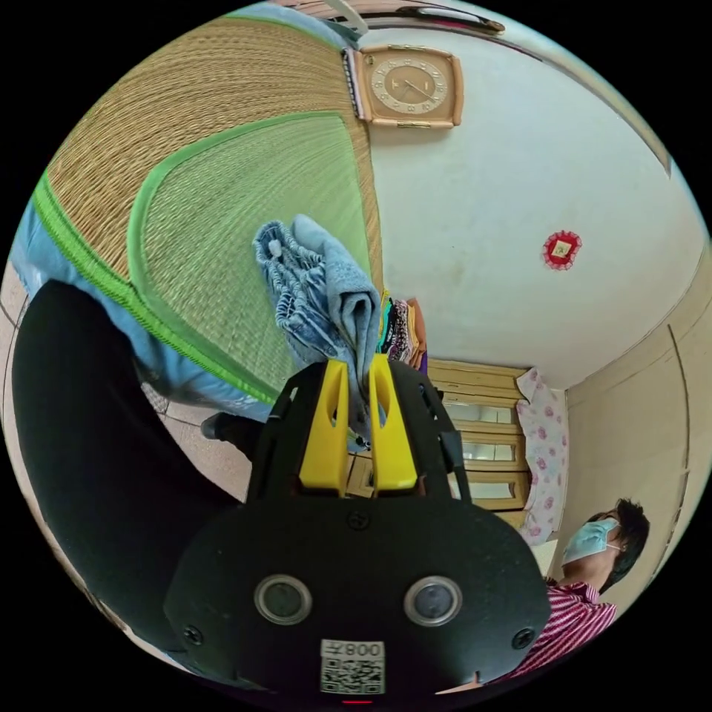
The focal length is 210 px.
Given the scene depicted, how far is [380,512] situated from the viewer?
48 mm

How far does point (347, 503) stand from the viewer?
1.96 inches

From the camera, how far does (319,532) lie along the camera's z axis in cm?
4.3
